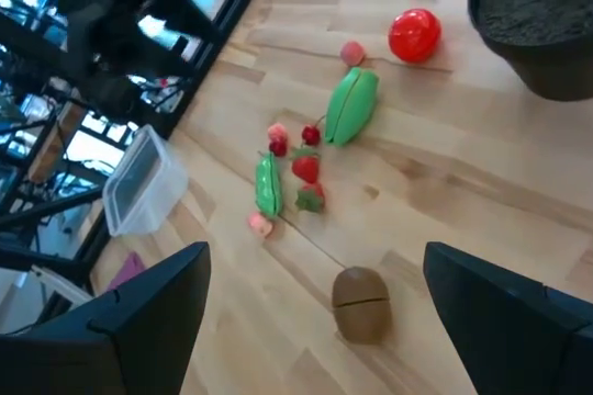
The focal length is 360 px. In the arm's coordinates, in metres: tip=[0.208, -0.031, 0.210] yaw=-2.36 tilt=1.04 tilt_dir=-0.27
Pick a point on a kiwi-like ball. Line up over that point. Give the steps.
Kiwi-like ball: at (361, 304)
Where the gripper would land: (505, 327)
Offset right in the picture ≈ -0.093 m
Offset up in the picture ≈ 0.023 m
Picture right, in the arm's axes = (cos(yaw), sin(yaw)) = (cos(-2.36), sin(-2.36)) = (-0.710, -0.704)
Picture up, in the arm's axes = (-sin(yaw), cos(yaw)) = (0.704, -0.710)
Move = offset right × picture right + offset up × picture up = -0.093 × (-0.710, -0.704) + 0.023 × (0.704, -0.710) = (0.082, 0.049) m
Goal = tip + move = (0.208, -0.031) + (0.082, 0.049) = (0.290, 0.018) m
Length of the move = √(0.082² + 0.049²) = 0.096 m
Lined up before the move (within 0.02 m)? 0.096 ≥ 0.02, so no
